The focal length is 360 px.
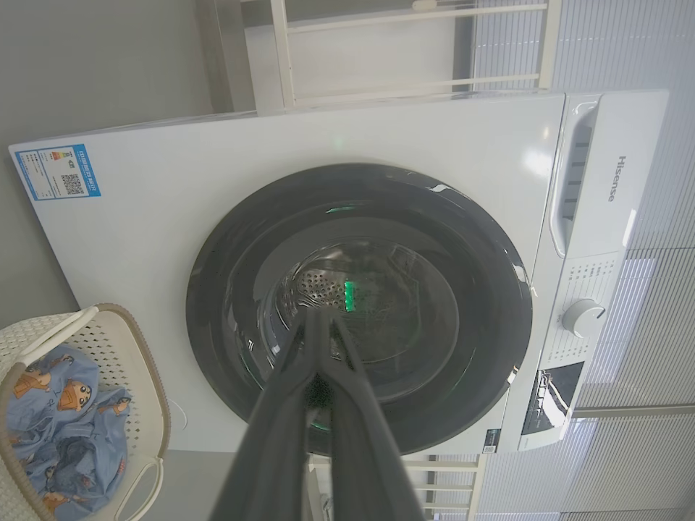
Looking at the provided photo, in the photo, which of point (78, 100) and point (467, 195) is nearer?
point (467, 195)

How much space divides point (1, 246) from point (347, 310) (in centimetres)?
48.9

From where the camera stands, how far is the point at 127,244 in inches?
19.19

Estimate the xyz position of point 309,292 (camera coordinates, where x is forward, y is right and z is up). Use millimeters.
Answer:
(558, -62, -52)

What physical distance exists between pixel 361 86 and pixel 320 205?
0.972 m

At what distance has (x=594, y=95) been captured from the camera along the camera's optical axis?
412 mm

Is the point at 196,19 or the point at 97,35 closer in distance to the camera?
the point at 97,35

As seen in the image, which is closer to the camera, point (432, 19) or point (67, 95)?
point (67, 95)

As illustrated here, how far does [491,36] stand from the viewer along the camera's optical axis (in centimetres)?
115.7

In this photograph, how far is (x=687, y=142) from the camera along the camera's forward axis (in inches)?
47.57

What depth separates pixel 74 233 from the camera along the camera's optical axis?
48.3 cm

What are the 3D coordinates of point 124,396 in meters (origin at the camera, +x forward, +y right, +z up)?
(0.539, -0.361, -0.219)

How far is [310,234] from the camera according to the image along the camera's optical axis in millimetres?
471

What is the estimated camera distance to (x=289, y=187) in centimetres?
42.6

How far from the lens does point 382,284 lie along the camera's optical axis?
545 mm

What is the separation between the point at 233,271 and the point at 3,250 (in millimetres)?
309

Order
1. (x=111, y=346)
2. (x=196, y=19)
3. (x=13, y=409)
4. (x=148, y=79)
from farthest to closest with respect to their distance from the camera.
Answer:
1. (x=196, y=19)
2. (x=148, y=79)
3. (x=111, y=346)
4. (x=13, y=409)

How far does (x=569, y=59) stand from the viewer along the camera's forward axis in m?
1.134

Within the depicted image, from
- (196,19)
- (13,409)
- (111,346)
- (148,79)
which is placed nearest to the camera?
(13,409)

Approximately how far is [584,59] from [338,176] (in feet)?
3.763

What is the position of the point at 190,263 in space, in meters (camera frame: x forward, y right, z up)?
(0.498, -0.225, -0.004)

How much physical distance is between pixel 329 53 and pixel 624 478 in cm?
252.8

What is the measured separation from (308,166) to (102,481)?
50.7 cm
